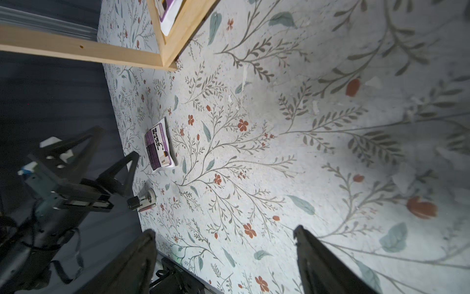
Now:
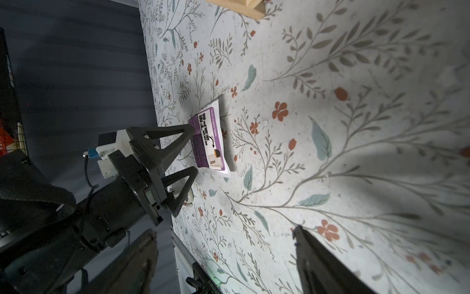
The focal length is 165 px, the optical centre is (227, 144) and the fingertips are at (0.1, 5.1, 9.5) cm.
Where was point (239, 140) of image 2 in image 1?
[176, 142]
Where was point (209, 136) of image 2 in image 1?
[160, 143]
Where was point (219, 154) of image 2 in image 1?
[167, 153]
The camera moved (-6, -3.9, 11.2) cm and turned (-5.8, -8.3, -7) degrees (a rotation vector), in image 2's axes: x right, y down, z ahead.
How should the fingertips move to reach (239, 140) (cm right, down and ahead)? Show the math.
Same point in image 1: (176, 142)
Lens distortion: small
With the camera's turn undone = (176, 142) rotated by (5.8, 8.3, 7) degrees = (203, 121)
Parallax in x = 203 − 239 = -36 px
Pixels from centre = 203 − 227 = -24 px
Depth = (focal length × move right − pixels from centre × move ahead) / parallax = (165 × (-6) − (-24) × 11.2) / (-36) = (-990 − (-268.8)) / (-36) = -721.2 / (-36) = 20.0 cm
Right of the camera = (x − centre x) × depth / focal length = (239 − 227) × 20.0 / 165 = 1.5 cm
Down from the camera = (y − centre y) × depth / focal length = (140 − 144) × 20.0 / 165 = -0.5 cm
From the fingertips = (right, down, depth) − fingertips = (1.5, -0.5, 20.0) − (0.1, 5.1, 9.5) = (1.4, -5.6, 10.5) cm
Would the fingertips close on that exact spot? no
